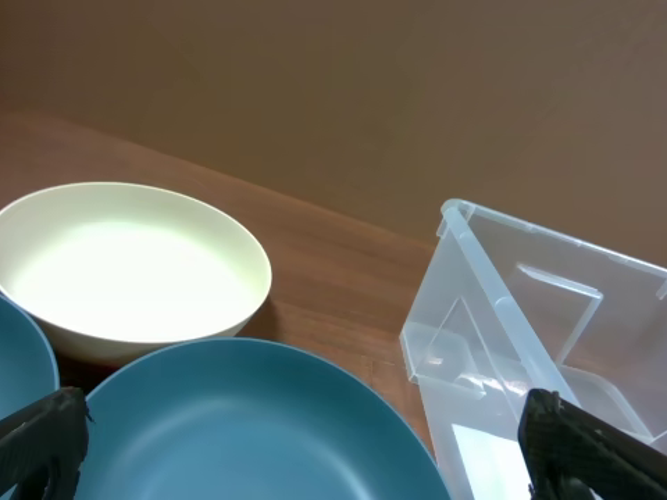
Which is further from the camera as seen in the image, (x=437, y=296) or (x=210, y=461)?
(x=437, y=296)

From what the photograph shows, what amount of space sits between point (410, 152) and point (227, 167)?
0.246m

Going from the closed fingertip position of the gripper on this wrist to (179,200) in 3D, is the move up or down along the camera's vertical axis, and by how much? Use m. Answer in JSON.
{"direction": "up", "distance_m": 0.080}

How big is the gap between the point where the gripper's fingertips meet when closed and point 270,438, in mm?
212

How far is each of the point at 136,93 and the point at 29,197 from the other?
297 millimetres

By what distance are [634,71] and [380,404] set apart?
489mm

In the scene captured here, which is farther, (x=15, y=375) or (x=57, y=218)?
(x=57, y=218)

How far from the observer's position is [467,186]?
1.991ft

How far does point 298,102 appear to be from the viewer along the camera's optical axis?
0.563m

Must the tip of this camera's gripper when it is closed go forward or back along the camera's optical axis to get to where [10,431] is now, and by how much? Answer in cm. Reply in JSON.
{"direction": "back", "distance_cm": 2.6}

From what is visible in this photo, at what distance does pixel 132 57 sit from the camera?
0.546m

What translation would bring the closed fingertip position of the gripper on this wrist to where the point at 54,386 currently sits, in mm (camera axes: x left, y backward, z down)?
(130, -116, 33)

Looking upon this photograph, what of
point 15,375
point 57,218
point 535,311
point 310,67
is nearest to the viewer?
point 15,375

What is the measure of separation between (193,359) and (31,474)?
19.3cm

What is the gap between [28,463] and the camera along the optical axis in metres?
0.073

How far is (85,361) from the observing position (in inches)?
10.92

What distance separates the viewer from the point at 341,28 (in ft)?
1.701

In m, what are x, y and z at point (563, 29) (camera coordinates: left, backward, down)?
(-0.250, -0.504, -0.240)

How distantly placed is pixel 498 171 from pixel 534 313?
0.695 ft

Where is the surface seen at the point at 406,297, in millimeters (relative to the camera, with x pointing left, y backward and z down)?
(-79, -501, 53)

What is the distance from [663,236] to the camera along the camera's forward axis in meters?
0.626

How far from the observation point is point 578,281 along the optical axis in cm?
45.0

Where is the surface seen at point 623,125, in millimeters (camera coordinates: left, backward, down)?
(-344, -554, -148)

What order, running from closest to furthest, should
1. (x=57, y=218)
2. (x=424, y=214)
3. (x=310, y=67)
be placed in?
(x=57, y=218), (x=310, y=67), (x=424, y=214)

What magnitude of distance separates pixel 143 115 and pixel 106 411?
0.467 metres

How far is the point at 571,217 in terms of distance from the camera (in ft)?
2.031

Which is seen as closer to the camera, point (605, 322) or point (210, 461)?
point (210, 461)
